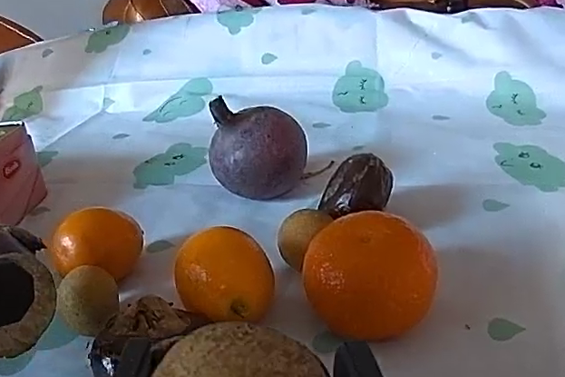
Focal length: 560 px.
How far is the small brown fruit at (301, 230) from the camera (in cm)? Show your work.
Actual size ≈ 2.4 cm
Edge pixels: (283, 259), (315, 209)
Apparent size = √((315 - 283)² + (259 - 209)²) = 59 px
Distance from the camera = focal length × actual size / apparent size = 560 × 2.4 / 59 = 22.8 cm
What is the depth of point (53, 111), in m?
0.50
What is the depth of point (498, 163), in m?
0.29
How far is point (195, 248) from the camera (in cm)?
20.4
